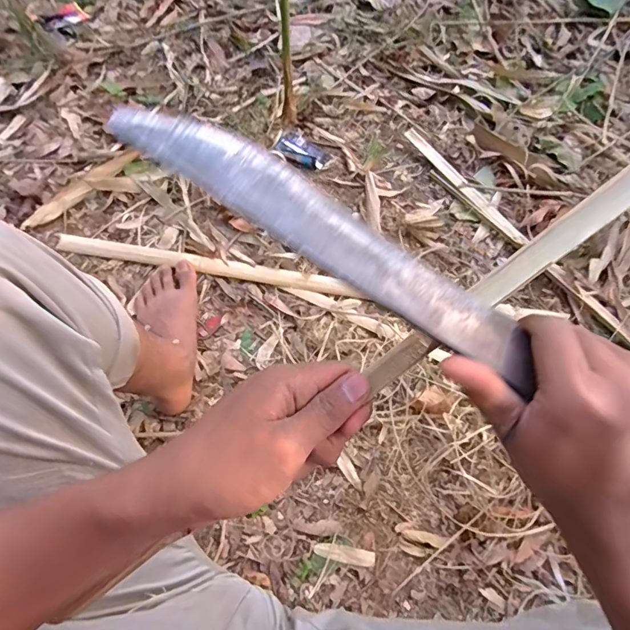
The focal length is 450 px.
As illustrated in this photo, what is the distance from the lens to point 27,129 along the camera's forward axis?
2.863 feet

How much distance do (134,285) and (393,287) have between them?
64.0 centimetres

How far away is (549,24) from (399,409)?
3.603 feet

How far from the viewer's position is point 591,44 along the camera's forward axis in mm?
1100

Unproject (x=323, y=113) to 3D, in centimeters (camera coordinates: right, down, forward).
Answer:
(1.9, -42.7, 94.6)

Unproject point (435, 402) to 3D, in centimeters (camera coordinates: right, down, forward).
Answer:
(18.0, 13.0, 66.8)

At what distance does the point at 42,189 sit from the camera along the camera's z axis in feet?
2.622

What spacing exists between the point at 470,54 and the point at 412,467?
3.285 feet

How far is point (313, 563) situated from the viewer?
57.8cm

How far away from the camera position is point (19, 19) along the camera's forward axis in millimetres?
1011

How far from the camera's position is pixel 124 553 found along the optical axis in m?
0.239

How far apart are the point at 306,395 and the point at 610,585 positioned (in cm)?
17.6

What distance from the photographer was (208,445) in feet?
0.711

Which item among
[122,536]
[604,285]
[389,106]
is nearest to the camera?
[122,536]

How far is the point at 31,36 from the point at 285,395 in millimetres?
1182

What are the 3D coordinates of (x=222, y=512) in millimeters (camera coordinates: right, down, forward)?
(-44, 94, 212)

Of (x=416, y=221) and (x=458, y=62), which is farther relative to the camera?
(x=458, y=62)

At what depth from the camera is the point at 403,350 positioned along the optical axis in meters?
0.250

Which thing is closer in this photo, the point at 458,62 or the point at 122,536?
the point at 122,536

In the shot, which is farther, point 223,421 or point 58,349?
point 58,349

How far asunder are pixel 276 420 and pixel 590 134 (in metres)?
1.054

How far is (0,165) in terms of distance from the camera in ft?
2.717

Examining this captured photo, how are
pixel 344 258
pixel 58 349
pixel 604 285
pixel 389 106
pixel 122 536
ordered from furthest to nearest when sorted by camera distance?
pixel 389 106, pixel 604 285, pixel 58 349, pixel 122 536, pixel 344 258
